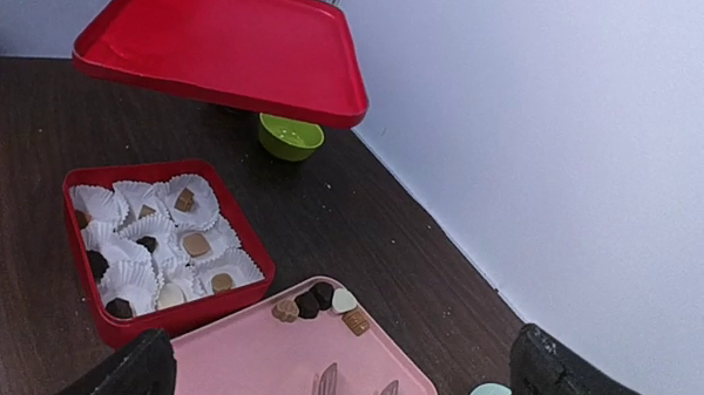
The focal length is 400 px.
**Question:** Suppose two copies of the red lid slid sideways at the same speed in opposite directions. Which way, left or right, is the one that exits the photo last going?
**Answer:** right

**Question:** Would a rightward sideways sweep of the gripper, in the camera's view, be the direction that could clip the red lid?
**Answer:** no

